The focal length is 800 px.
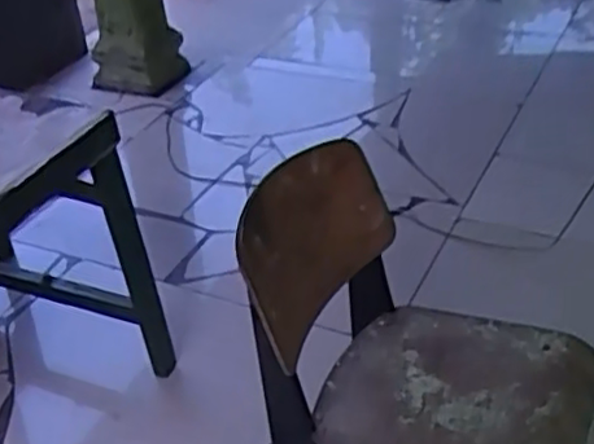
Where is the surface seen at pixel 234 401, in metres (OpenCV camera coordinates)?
(-0.162, 0.467, 2.030)

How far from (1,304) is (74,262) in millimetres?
283

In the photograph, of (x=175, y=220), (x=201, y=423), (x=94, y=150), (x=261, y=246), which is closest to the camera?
(x=261, y=246)

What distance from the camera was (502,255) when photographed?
245.1cm

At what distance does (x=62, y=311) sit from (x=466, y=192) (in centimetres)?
134.3

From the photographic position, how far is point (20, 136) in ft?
4.96

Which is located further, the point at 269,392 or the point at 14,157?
the point at 14,157

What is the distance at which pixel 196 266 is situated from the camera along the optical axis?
2.75 metres

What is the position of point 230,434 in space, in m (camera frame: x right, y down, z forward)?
(-0.174, 0.557, 2.047)

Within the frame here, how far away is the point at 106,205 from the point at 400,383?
700 millimetres

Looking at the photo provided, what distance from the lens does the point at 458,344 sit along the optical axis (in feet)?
4.76

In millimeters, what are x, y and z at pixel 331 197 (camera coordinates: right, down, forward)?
(58, -41, 1386)

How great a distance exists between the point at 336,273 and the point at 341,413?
9.30 inches

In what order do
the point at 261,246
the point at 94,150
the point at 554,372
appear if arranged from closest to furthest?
the point at 261,246
the point at 554,372
the point at 94,150

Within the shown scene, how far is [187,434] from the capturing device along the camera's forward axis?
2.10 m

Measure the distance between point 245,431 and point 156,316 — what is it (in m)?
0.38

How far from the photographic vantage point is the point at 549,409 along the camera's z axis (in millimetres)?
1275

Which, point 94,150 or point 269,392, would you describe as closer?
point 269,392

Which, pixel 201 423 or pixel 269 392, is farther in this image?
pixel 201 423

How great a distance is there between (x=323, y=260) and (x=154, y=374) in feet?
3.15

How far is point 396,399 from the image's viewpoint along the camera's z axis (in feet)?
4.36

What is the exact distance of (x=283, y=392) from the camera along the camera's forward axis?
4.167ft

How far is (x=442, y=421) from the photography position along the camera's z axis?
1.28 metres
